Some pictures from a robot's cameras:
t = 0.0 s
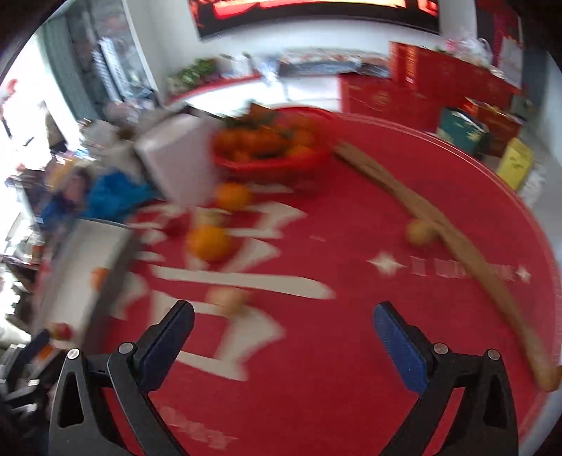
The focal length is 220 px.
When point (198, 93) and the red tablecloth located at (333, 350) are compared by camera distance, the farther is point (198, 93).
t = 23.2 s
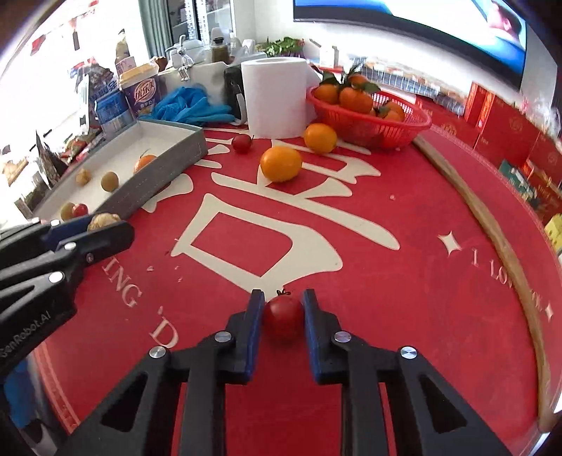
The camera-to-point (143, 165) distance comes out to 17.9 cm.
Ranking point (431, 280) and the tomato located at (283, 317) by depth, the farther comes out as point (431, 280).
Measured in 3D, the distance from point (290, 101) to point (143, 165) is 17.5 cm.
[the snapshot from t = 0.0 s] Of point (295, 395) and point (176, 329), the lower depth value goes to point (176, 329).
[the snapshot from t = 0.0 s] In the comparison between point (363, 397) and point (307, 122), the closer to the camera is point (363, 397).
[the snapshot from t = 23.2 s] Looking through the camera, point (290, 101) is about 21.2 cm away.
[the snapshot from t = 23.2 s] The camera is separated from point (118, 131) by 26.7 cm.
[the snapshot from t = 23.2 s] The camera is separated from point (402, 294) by 12.8 cm.
